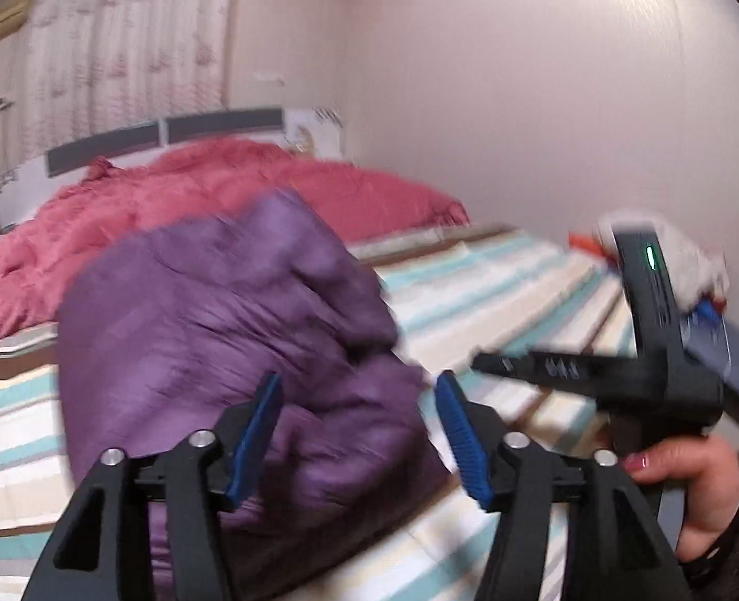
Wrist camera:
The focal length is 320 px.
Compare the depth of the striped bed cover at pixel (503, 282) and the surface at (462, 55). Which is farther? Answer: The surface at (462, 55).
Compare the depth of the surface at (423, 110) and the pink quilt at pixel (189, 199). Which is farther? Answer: The surface at (423, 110).
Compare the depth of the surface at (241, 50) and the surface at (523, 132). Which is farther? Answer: The surface at (241, 50).
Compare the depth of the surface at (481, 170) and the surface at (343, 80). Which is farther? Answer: The surface at (343, 80).
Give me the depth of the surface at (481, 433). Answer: Roughly 0.3 feet.
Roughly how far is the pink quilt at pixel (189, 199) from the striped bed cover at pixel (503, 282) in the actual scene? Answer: Roughly 2.9 feet.
